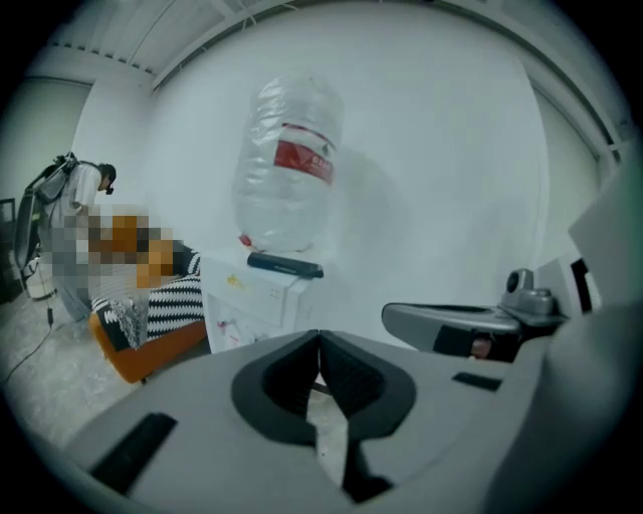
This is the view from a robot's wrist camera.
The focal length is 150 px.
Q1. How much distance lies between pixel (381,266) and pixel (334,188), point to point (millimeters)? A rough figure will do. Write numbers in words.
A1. Three hundred thirty-seven millimetres

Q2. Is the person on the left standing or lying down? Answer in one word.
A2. Standing

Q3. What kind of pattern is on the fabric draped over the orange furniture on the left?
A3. It has a black and white zigzag-like striped pattern.

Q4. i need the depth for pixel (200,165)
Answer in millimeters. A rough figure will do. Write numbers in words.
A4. Seven hundred millimetres

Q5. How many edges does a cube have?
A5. Twelve edges

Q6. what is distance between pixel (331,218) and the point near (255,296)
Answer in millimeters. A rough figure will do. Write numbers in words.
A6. Three hundred eighty-one millimetres

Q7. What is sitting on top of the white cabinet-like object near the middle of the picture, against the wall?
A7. It is a large clear plastic water bottle with a red and white label.

